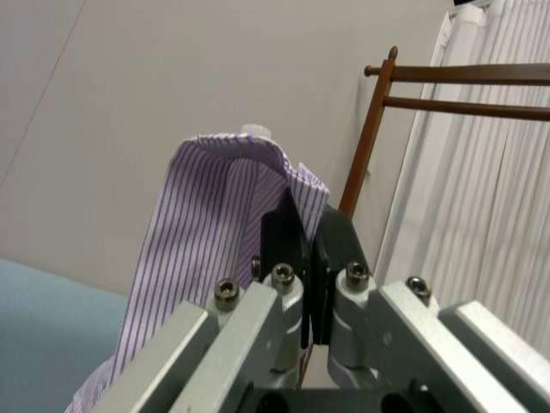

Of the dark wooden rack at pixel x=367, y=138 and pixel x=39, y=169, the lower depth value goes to pixel x=39, y=169.
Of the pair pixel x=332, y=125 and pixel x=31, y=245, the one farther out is pixel x=332, y=125.
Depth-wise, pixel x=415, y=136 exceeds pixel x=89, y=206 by 712 millimetres.
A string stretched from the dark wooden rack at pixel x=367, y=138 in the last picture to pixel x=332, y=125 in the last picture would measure 155 millimetres.
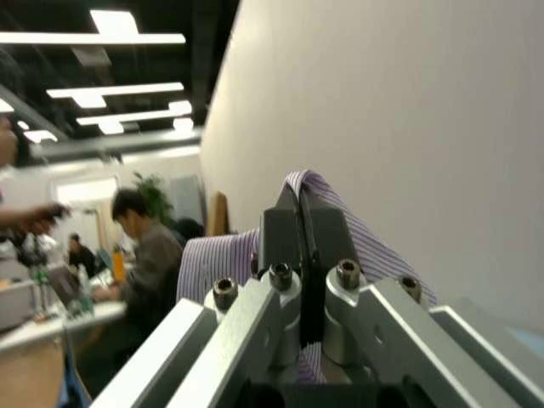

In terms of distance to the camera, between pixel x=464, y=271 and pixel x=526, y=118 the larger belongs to pixel x=464, y=271.
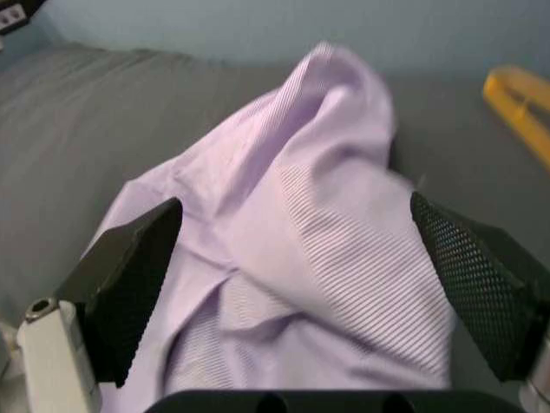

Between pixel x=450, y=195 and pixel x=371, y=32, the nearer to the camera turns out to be pixel x=450, y=195.
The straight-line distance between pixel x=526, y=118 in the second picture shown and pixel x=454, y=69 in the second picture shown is 152 millimetres.
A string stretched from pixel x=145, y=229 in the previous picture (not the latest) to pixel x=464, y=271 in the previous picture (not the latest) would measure 1609 millimetres.
